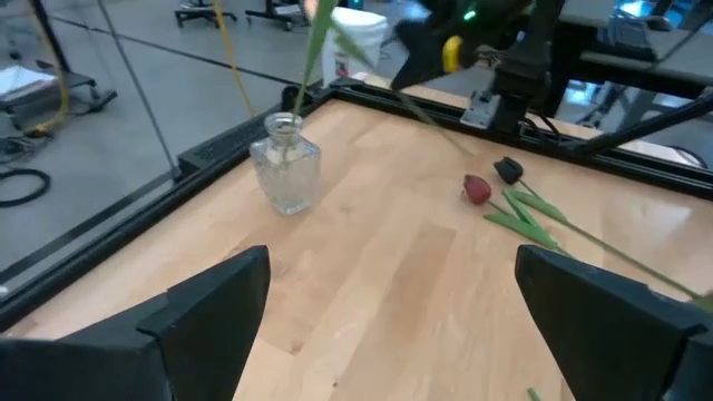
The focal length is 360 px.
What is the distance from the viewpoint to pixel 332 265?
43.0cm

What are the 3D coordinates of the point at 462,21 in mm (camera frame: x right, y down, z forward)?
(114, -201, 396)

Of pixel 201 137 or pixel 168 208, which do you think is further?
pixel 201 137

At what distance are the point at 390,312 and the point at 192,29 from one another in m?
4.775

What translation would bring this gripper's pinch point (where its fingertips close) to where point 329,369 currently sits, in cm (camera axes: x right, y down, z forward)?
(-3.8, 13.4, 22.5)

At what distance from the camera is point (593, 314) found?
75 millimetres

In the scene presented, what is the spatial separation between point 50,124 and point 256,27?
286.1 centimetres

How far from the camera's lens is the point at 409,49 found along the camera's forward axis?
1.260ft

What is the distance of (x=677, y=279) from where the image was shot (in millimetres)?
454

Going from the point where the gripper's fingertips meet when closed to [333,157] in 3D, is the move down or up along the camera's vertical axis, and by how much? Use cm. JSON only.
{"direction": "up", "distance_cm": 9.8}

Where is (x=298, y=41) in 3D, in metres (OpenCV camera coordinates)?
(-0.709, -1.868, 4.135)

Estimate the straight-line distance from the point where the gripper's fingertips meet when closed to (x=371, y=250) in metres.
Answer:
0.347

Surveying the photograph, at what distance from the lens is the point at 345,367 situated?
33.6 cm

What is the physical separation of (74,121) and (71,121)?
13 mm

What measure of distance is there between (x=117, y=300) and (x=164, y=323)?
388 millimetres

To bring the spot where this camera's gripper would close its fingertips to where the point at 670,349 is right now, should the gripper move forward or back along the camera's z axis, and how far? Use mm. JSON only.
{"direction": "back", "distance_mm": 51}

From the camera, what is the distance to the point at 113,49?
134.53 inches

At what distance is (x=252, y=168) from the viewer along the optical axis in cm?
57.2

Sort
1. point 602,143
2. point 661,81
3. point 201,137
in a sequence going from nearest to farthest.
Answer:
point 602,143 → point 661,81 → point 201,137

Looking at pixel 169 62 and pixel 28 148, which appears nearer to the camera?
pixel 28 148

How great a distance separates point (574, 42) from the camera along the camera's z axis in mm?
1039

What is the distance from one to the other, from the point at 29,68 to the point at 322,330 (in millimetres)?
3304

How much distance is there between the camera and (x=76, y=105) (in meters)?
2.487

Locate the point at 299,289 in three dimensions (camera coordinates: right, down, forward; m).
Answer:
(-0.067, 0.094, 0.401)

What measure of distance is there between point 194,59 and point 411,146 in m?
3.515

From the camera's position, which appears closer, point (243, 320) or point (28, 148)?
point (243, 320)

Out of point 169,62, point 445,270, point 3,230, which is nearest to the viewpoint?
point 445,270
